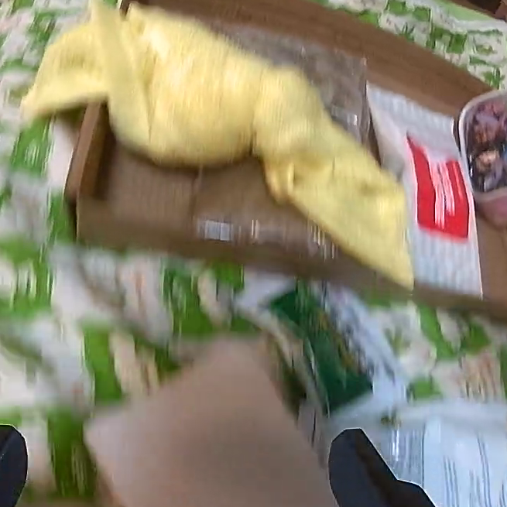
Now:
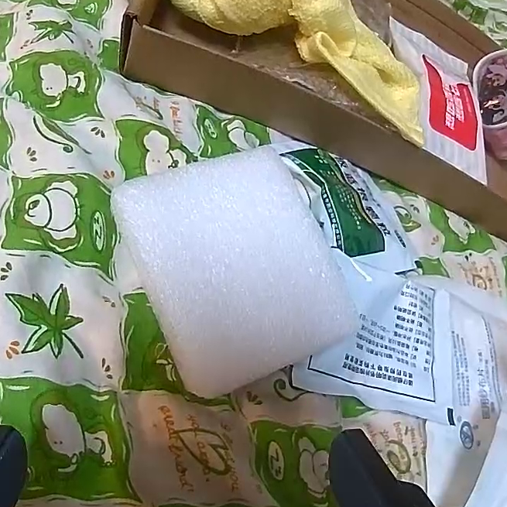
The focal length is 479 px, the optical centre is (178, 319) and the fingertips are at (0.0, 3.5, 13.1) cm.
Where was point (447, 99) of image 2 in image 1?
[435, 187]
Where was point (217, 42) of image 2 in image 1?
[176, 177]
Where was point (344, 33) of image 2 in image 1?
[319, 158]
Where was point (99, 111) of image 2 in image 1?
[56, 314]
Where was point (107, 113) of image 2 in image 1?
[65, 315]
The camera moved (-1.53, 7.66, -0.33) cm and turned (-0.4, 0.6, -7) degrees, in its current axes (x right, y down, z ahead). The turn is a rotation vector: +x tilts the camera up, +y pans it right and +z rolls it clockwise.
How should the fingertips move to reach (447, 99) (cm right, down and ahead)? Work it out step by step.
Same point in image 1: (435, 187)
Lens distortion: too large to triangulate
Depth by eye ≈ 23.4 cm
Right of the camera ≈ 16.3 cm
Down from the camera ≈ -13.3 cm
Offset = (right, down, depth) − fingertips = (16.3, -13.3, 23.4) − (0.0, 3.5, 13.1) = (16.3, -16.8, 10.3) cm
Between the fingers? no
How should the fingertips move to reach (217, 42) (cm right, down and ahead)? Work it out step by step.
Same point in image 1: (176, 177)
Lens distortion: too large to triangulate
Depth by eye ≈ 22.6 cm
Right of the camera ≈ 2.1 cm
Down from the camera ≈ -14.8 cm
Offset = (right, down, depth) − fingertips = (2.1, -14.8, 22.6) − (0.0, 3.5, 13.1) = (2.1, -18.3, 9.5) cm
Between the fingers? no
